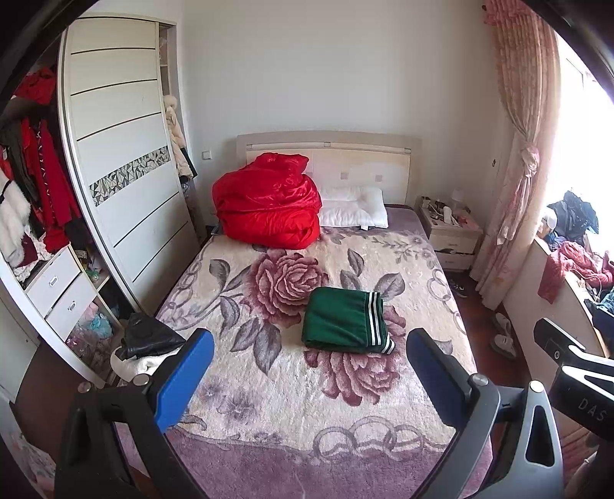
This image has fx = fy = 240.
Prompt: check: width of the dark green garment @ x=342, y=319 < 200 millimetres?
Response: no

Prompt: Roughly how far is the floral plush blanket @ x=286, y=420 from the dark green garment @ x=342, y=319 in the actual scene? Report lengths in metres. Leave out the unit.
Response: 0.413

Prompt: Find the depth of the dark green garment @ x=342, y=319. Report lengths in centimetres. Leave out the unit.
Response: 86.0

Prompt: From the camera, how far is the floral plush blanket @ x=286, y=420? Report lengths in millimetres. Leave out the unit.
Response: 627

